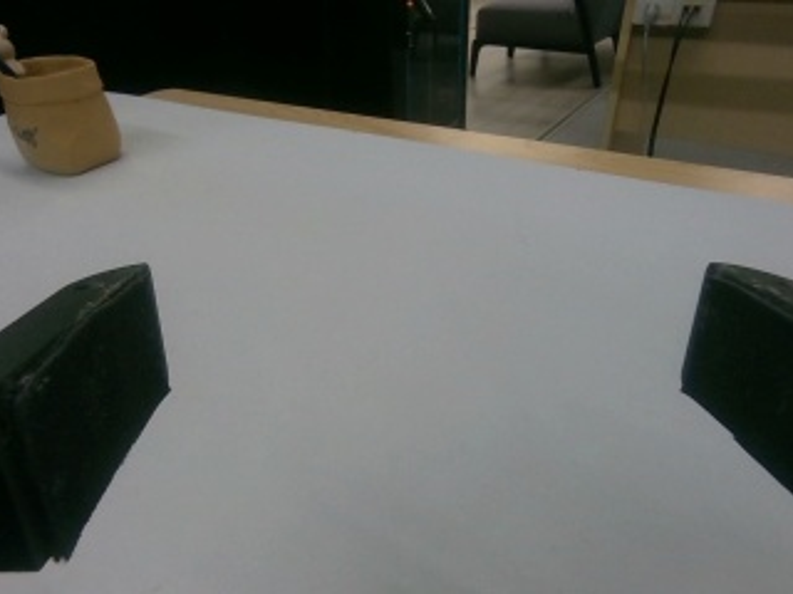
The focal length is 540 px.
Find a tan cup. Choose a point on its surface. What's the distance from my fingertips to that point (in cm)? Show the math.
Where the fingertips would meet: pixel (428, 328), depth ≈ 11.2 cm
Tan cup: pixel (55, 105), depth ≈ 40.3 cm
Ahead = object depth - fingertip depth = 40.3 - 11.2 = 29.1 cm
Right of the fingertips ≈ -25.7 cm
Down from the fingertips ≈ -15.1 cm
Straight-line distance = √(ahead² + right² + down²) = √(29.1² + (-25.7)² + (-15.1)²) = 41.7 cm
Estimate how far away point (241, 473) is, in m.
0.190
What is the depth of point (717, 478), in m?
0.175
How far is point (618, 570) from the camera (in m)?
0.153
